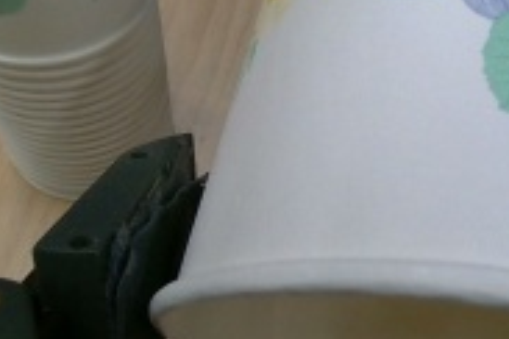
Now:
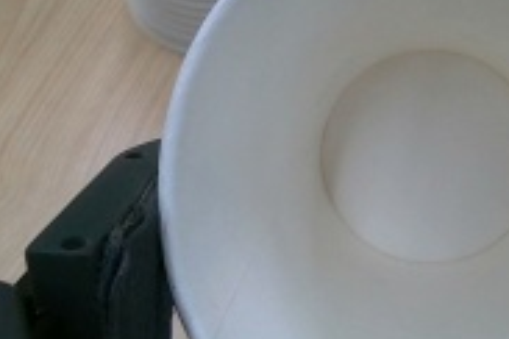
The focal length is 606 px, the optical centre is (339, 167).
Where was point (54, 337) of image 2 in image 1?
on the gripper
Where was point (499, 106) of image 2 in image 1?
hidden
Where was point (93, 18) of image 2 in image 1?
out of view
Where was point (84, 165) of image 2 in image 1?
out of view
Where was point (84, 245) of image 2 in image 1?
on the gripper
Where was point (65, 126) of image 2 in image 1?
out of view
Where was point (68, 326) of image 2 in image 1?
on the gripper
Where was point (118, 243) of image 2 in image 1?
on the gripper
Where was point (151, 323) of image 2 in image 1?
on the gripper
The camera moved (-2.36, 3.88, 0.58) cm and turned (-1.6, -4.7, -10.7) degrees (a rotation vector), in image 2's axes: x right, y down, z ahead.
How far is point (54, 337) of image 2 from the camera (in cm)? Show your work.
In image 1: it moves with the camera, so can't triangulate
Depth ≈ 7.1 cm
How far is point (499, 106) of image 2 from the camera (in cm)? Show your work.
In image 1: hidden, so can't triangulate
Depth ≈ 12.8 cm
